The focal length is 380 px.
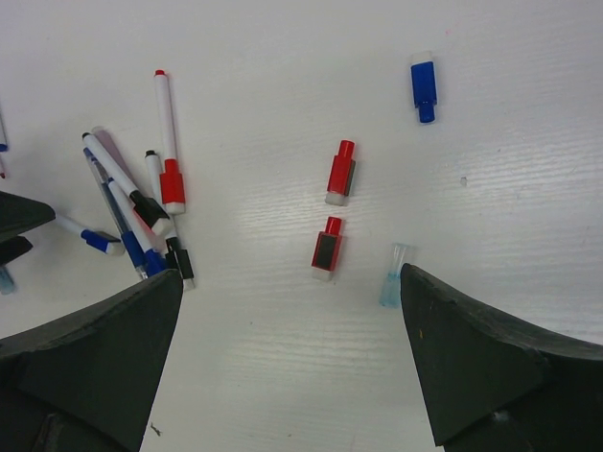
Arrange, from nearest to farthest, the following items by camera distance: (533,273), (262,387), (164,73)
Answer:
(533,273) < (262,387) < (164,73)

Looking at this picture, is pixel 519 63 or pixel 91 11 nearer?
pixel 519 63

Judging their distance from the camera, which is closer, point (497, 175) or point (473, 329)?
point (473, 329)

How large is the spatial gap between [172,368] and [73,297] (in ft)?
0.37

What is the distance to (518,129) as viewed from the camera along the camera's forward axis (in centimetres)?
21.0

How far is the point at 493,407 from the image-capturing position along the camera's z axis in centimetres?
7.7

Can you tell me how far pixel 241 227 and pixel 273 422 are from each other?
13.6 cm

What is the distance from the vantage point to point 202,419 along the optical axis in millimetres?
278

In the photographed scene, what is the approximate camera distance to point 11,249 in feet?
1.03

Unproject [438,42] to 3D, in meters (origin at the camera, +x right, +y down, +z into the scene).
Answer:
(0.082, -0.110, 0.225)

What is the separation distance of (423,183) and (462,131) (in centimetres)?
3.7

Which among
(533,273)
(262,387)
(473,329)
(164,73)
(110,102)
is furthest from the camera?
(110,102)

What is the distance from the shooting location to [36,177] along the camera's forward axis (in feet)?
1.11

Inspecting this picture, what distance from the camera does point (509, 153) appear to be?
212 millimetres

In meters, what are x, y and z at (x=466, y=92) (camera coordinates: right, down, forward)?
(0.096, -0.078, 0.220)

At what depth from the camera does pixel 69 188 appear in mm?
326

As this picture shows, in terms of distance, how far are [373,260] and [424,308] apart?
11.7cm

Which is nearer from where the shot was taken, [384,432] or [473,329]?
[473,329]

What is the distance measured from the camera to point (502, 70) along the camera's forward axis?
0.700 ft

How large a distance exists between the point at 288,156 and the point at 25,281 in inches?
10.89

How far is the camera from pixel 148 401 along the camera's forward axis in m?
0.12

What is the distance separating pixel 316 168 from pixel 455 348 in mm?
172

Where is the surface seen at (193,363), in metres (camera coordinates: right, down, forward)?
(-0.081, 0.102, 0.281)
